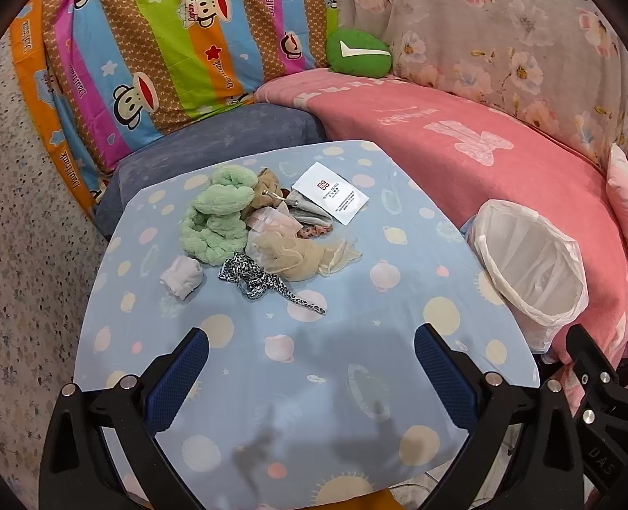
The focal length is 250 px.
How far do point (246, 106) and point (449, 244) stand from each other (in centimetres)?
103.0

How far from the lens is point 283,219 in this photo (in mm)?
344

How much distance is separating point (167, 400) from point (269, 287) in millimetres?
254

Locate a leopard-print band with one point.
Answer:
(264, 284)

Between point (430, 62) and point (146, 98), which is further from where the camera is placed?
point (430, 62)

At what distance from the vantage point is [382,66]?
1.020 m

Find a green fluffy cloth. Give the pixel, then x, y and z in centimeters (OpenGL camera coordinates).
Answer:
[219, 217], at (-13.4, 5.3, -33.6)

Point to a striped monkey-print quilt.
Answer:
[145,61]

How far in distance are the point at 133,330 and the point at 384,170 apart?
1.816 ft

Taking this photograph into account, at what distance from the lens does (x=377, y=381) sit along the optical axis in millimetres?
243

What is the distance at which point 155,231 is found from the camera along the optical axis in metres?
0.433

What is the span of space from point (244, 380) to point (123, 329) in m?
0.218

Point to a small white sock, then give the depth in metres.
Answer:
(182, 276), 0.311 metres

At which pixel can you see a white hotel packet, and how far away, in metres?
[331, 192], 0.406 metres

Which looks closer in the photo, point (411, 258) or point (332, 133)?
point (411, 258)

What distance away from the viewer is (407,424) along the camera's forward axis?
0.207m

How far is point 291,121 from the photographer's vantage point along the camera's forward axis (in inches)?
31.27

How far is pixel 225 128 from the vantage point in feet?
2.642

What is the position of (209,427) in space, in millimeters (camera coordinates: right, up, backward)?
(-114, -191, -213)

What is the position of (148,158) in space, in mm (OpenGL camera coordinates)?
(-565, 330, -683)

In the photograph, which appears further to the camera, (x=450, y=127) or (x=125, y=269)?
(x=450, y=127)

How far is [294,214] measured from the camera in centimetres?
38.8

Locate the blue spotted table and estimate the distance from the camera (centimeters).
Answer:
[349, 397], 23.4 centimeters
